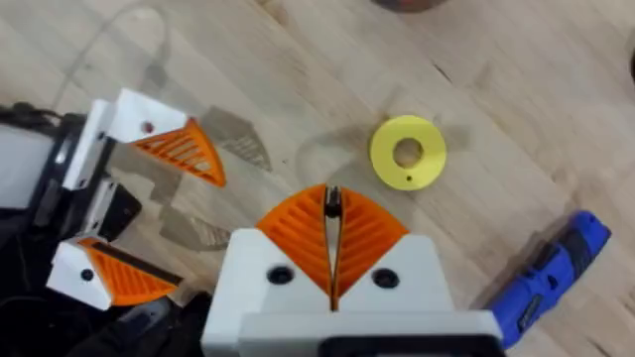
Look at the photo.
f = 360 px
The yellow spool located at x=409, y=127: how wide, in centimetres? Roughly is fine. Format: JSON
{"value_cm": 9}

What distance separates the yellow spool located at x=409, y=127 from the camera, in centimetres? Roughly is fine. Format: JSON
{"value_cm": 43}

